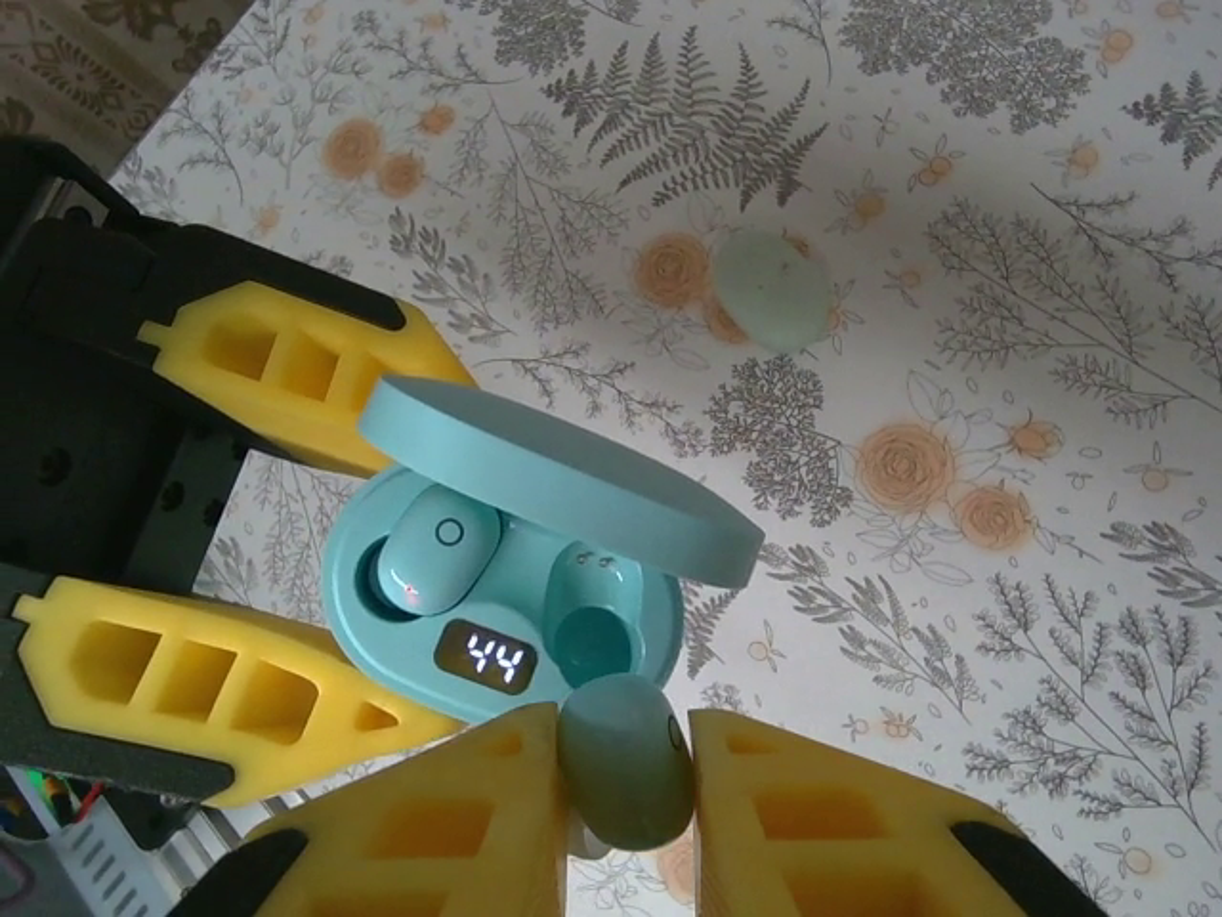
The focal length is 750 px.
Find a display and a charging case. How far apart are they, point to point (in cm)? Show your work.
Display: at (478, 654), depth ≈ 11.6 cm
Charging case: at (575, 602), depth ≈ 11.8 cm
Offset in the image plane ≈ 1.7 cm
Depth offset = 11.8 - 11.6 = 0.2 cm
Distance = √(offset in the image plane² + depth offset²) = √(1.7² + 0.2²) = 1.7 cm
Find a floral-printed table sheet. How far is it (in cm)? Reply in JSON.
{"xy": [978, 476], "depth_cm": 32.3}
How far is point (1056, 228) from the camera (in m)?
0.334
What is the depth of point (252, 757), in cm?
11.1
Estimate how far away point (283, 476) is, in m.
0.412
